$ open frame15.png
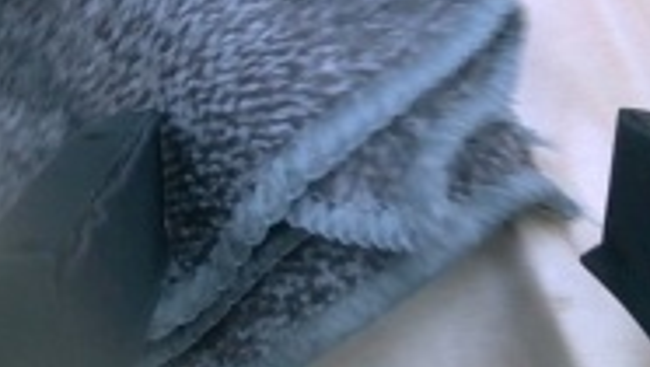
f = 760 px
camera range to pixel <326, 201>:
9.6 cm
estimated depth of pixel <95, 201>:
7.2 cm
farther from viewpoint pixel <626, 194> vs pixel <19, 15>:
Pixel <19, 15>
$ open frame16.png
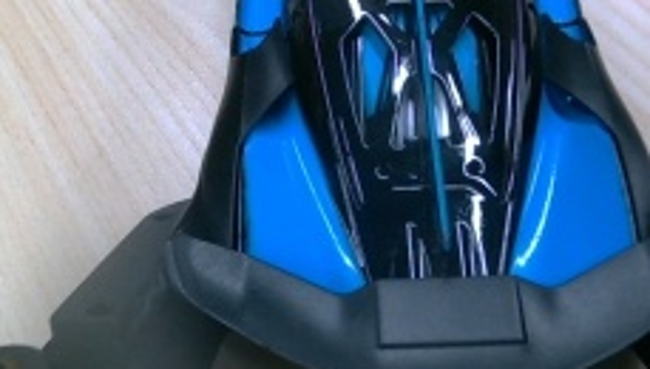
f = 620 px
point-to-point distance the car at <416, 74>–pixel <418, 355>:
3.7 cm
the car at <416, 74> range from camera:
8.0 cm
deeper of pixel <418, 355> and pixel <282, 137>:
Pixel <282, 137>
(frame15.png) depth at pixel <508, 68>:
11.8 cm
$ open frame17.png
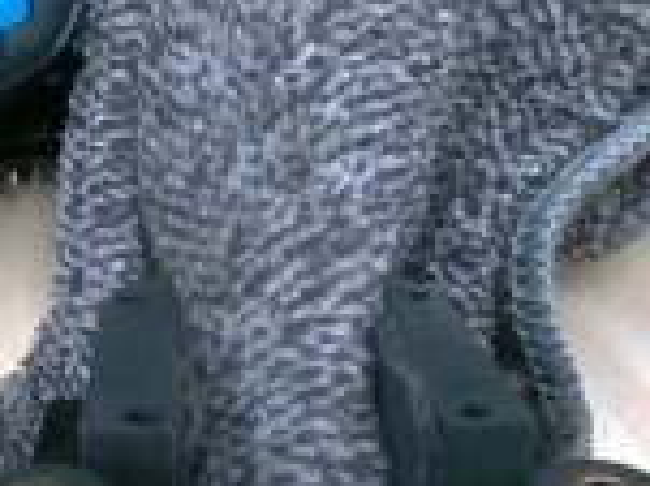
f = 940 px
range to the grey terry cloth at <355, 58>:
8.5 cm
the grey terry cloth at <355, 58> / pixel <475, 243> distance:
2.1 cm
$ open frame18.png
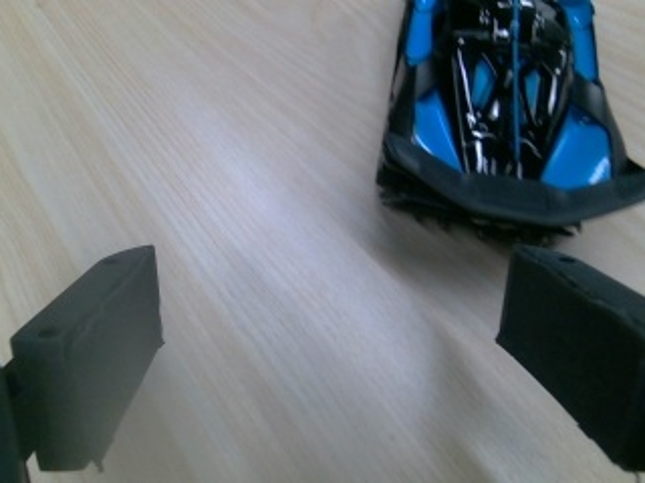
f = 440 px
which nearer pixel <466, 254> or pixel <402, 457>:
Pixel <402, 457>
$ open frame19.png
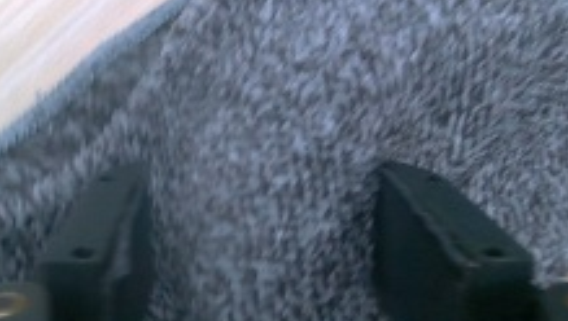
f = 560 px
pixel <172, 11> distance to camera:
12.5 cm
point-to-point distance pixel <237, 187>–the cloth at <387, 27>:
4.8 cm
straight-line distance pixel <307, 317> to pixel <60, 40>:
9.6 cm
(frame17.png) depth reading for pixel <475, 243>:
9.2 cm
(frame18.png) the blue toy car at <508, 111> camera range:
12.9 cm
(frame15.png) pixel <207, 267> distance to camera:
8.8 cm
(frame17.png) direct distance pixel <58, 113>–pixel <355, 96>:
5.8 cm
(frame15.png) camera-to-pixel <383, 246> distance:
9.8 cm
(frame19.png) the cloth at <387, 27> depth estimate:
12.3 cm
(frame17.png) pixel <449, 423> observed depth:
6.7 cm
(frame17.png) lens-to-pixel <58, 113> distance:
12.6 cm
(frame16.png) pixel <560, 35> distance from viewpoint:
8.6 cm
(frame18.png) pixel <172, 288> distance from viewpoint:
13.3 cm
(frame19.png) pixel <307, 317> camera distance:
9.9 cm
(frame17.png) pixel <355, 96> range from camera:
8.4 cm
